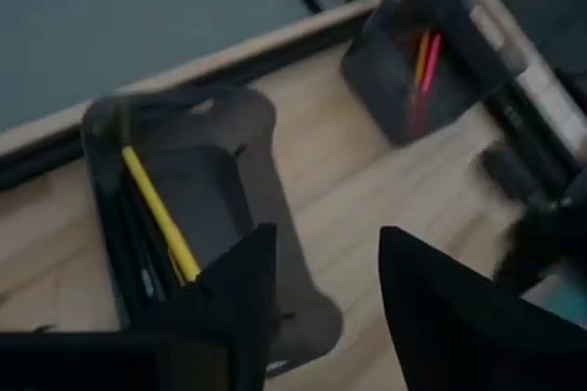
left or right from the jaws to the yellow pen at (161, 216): Left.
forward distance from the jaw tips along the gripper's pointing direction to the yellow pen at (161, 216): 20.5 centimeters.
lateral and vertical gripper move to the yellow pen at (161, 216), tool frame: 10.8 centimeters to the left, then 8.9 centimeters down.
